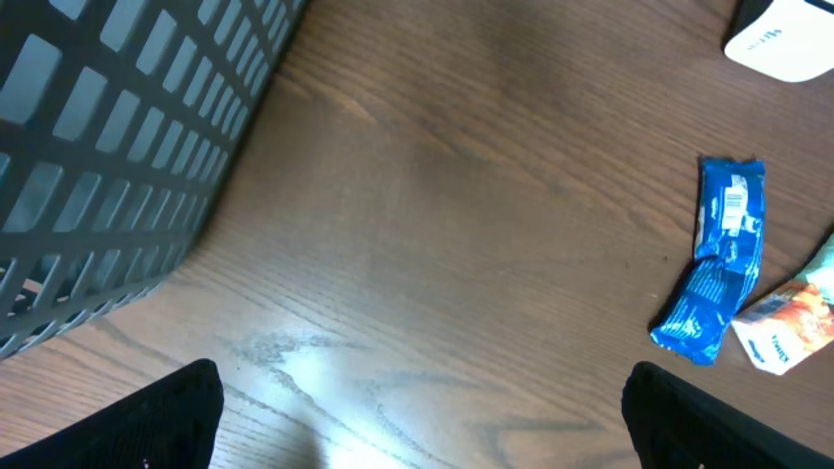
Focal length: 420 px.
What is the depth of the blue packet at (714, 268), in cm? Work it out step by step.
True span ≈ 18.8 cm
Opposite edges: (689, 357), (746, 163)
Span in the image = sqrt((746 - 689)^2 + (357 - 163)^2) = 202 px
Depth = focal length * true span / span in the image = 420 * 18.8 / 202 = 39.1 cm
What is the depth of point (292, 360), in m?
0.356
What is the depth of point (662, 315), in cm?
38.8
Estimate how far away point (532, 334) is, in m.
0.376
